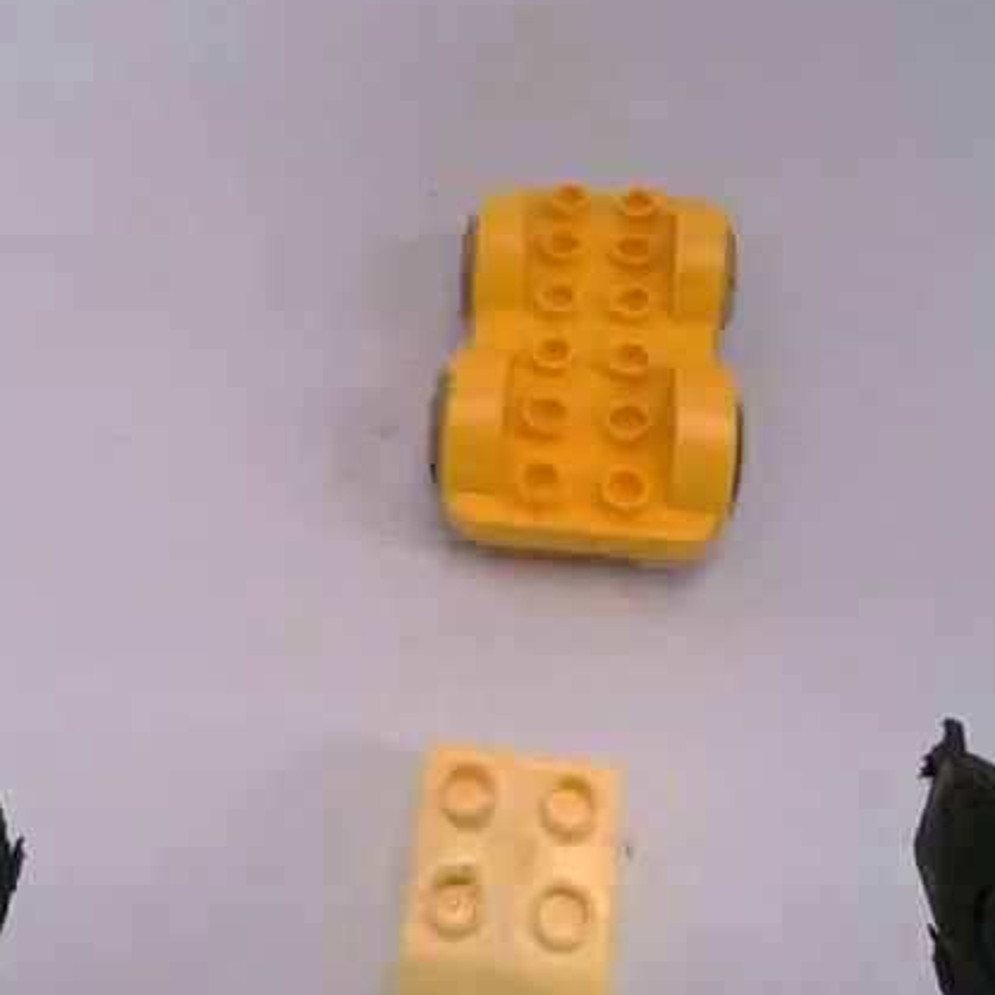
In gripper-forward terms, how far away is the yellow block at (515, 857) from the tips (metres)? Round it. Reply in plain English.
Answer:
Counting only the direction the gripper points, the yellow block at (515, 857) is ahead of the jaw tips by 0.03 metres.
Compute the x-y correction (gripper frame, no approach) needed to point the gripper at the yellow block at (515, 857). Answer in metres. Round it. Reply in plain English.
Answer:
To center the yellow block at (515, 857) on the tool axis, the gripper moves 0.01 metres right and 0.04 metres down.
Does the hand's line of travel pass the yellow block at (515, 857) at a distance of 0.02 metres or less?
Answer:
Nope
